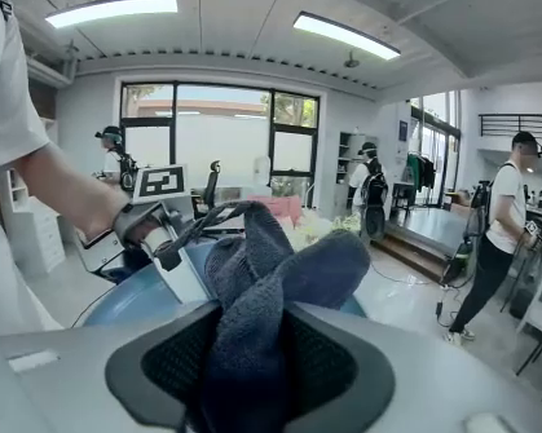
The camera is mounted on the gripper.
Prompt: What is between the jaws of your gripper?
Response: A dark, fuzzy cloth

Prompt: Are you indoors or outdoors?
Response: Indoors

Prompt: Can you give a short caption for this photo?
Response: Gripper view of a busy workshop

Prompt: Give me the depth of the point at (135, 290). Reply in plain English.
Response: The camera sees the point at (135, 290) at a depth of 0.6 feet.

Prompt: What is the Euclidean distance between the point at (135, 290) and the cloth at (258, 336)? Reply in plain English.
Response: From the point at (135, 290) to the cloth at (258, 336) it is 0.5 feet.

